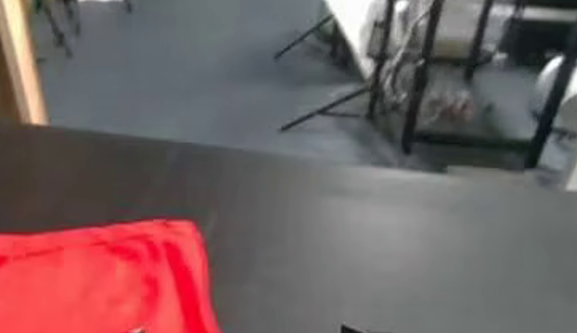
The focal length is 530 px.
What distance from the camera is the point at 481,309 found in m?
0.291

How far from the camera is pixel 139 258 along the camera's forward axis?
286 millimetres

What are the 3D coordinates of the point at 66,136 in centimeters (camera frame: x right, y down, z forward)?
(-18.7, -2.5, 42.6)

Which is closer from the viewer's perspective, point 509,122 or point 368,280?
point 368,280

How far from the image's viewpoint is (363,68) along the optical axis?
2.970 metres

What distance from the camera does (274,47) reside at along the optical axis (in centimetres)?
348.8

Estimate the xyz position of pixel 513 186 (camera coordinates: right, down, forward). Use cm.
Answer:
(16.3, 1.6, 40.9)

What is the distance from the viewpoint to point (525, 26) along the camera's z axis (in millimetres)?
3538

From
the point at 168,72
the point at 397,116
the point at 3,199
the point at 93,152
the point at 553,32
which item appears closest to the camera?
the point at 3,199

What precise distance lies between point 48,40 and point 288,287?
3.589m

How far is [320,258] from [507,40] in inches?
143.45

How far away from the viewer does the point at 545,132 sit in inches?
83.18

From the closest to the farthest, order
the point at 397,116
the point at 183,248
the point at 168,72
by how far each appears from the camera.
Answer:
the point at 183,248
the point at 397,116
the point at 168,72

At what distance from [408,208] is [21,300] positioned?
0.252 meters

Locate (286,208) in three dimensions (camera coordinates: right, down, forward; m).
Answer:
(-0.002, 0.029, 0.359)

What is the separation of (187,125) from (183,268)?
219.9 cm

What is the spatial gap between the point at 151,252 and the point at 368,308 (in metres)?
0.124

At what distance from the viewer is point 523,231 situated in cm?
36.0

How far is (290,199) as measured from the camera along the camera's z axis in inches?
14.55

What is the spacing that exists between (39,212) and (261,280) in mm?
159

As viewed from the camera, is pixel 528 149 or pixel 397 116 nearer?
pixel 528 149

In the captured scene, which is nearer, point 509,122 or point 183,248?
point 183,248

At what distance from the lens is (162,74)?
297.0 cm
